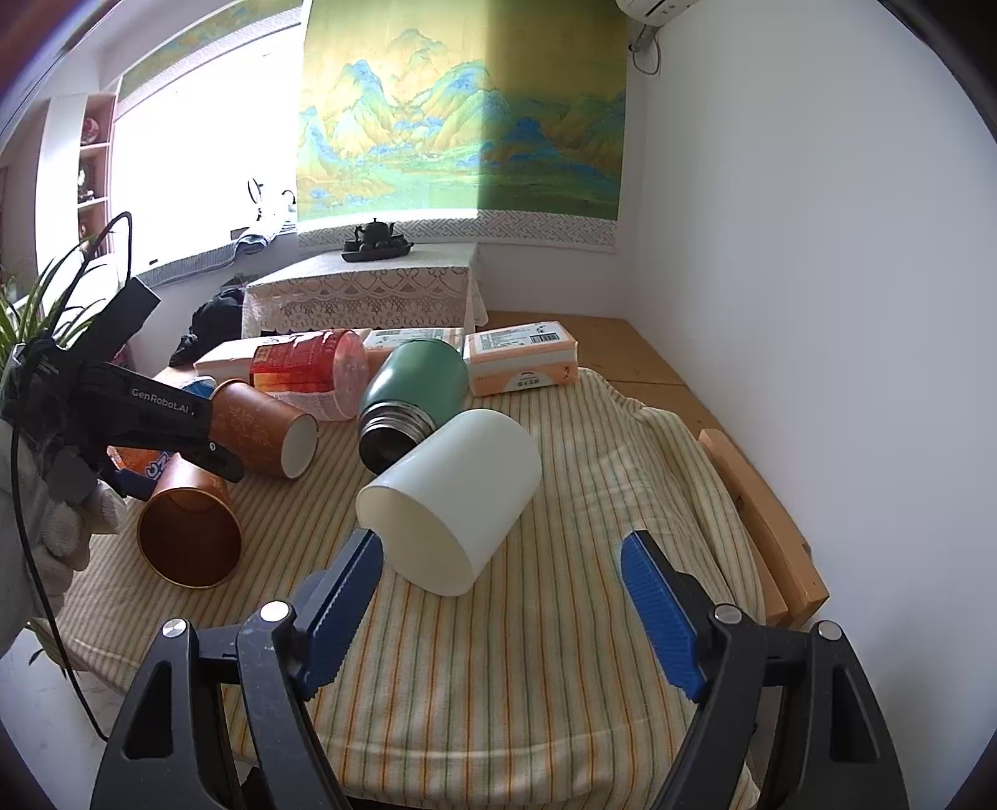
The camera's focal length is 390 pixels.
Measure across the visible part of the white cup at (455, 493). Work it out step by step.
Real span ≈ 6.9 cm
Endpoints: (418, 445), (497, 547)
Span in the image = sqrt((497 - 418)^2 + (547 - 445)^2) = 129 px
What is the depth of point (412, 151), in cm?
129.8
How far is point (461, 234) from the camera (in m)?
1.53
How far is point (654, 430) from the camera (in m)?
0.38
